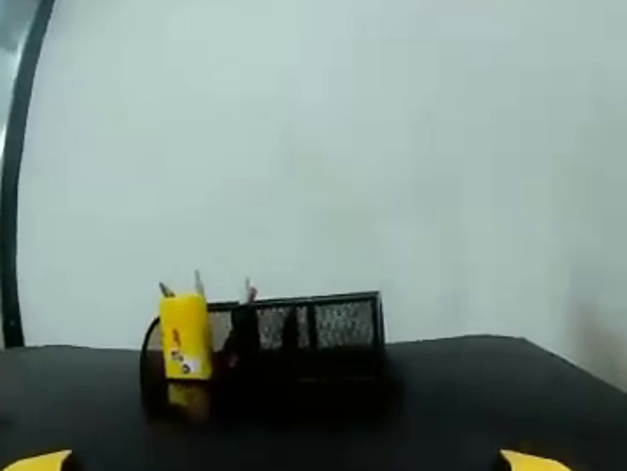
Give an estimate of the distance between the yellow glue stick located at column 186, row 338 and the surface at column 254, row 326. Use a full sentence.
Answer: From the yellow glue stick located at column 186, row 338 to the surface at column 254, row 326 it is 7.8 cm.
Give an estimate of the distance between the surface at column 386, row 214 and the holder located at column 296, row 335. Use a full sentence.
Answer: From the surface at column 386, row 214 to the holder located at column 296, row 335 it is 32.2 cm.
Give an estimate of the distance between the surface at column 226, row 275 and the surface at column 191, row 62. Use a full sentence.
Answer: From the surface at column 226, row 275 to the surface at column 191, row 62 it is 49.5 cm.
